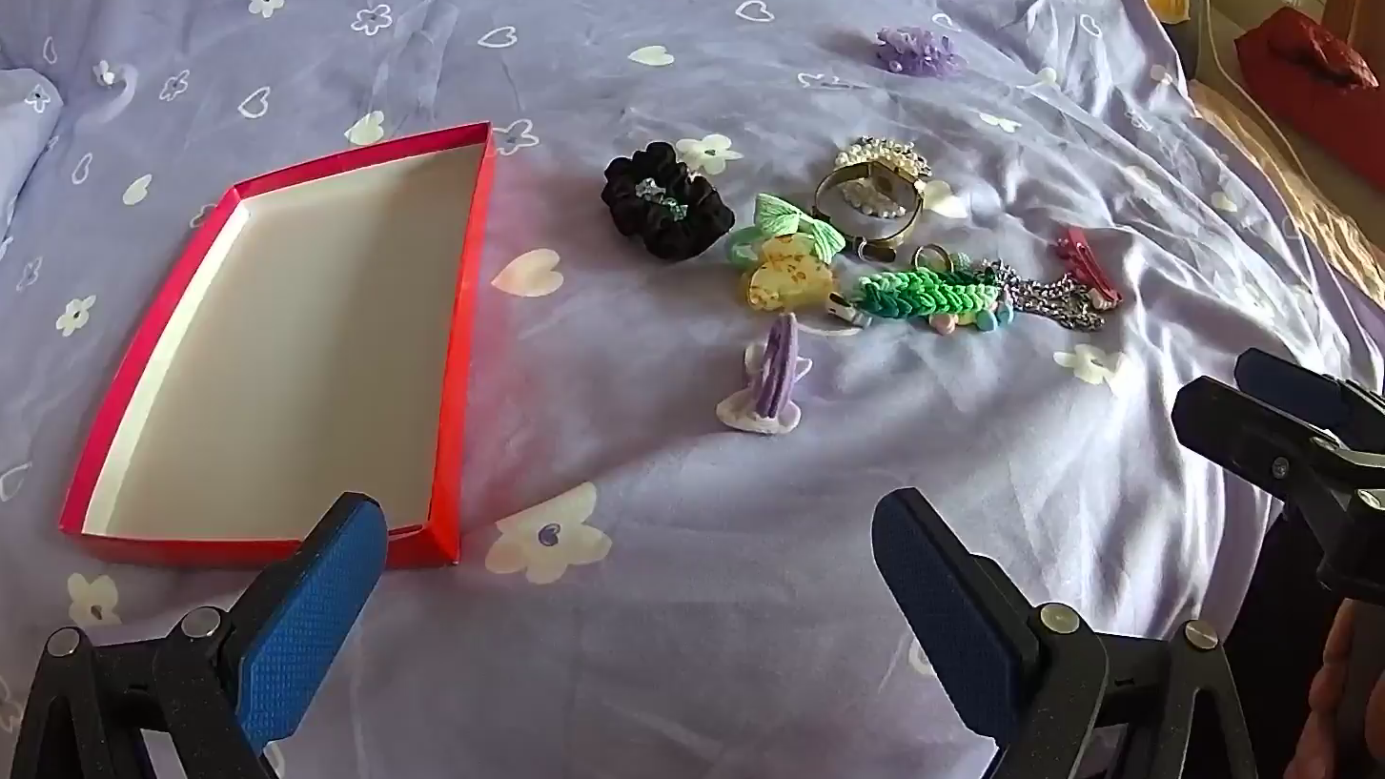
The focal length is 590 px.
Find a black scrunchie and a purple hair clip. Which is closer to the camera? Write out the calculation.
Black scrunchie: at (657, 200), depth ≈ 31.0 cm
Purple hair clip: at (763, 407), depth ≈ 20.5 cm
Compare the depths: 20.5 < 31.0
Closer: purple hair clip
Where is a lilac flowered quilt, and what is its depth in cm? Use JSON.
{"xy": [667, 687], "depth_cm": 14.5}
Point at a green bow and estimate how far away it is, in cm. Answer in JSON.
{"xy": [778, 218], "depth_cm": 25.8}
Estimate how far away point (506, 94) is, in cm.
43.4
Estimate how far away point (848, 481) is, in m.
0.186
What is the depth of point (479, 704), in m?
0.144
